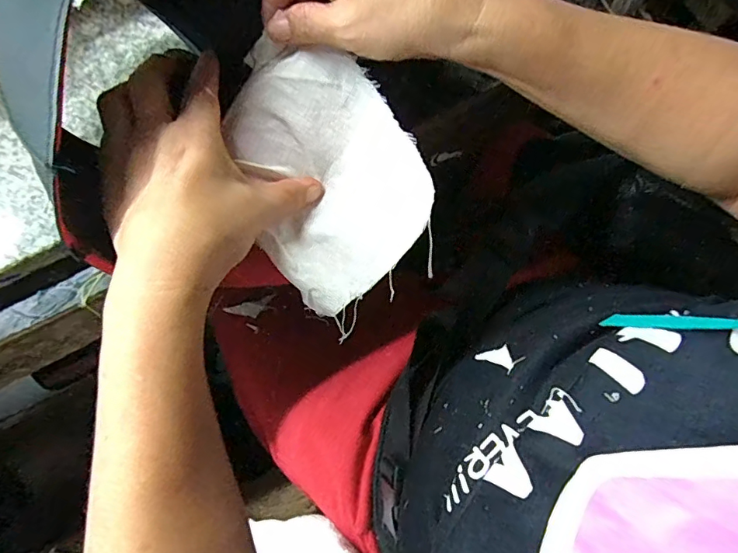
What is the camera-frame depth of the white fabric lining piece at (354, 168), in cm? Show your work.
Opposite edges: (246, 57), (399, 260)
True size across the view ≈ 15.0 cm
Apparent size = √((399 − 246)² + (260 − 57)²) = 254 px
Focal length ≈ 480 px
Distance = focal length × true size ÷ apparent size = 480 × 15.0 ÷ 254 = 28.3 cm
